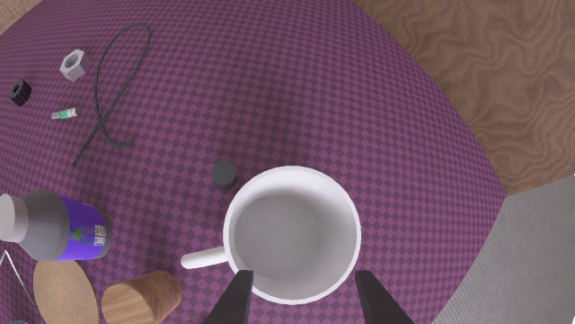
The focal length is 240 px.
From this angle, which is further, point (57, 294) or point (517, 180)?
point (517, 180)

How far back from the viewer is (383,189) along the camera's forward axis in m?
0.252

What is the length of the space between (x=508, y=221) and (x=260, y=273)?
2.077m

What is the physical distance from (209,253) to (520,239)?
92.76 inches

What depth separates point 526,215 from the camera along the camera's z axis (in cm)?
135.1

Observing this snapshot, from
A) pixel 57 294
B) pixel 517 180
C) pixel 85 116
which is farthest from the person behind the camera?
pixel 517 180

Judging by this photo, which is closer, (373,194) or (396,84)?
(373,194)

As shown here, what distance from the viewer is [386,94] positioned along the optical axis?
11.72 inches

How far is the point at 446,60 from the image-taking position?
29.7 centimetres

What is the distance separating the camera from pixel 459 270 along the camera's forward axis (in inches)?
9.31

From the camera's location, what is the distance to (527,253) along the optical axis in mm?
1237

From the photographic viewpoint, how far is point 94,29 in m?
0.256

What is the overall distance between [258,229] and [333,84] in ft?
0.632

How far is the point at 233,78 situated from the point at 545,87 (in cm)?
41.3

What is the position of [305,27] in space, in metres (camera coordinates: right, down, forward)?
(0.027, -0.195, 0.313)

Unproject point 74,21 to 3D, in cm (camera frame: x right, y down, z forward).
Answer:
(-38.0, -25.0, 25.5)

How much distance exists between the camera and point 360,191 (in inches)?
9.69
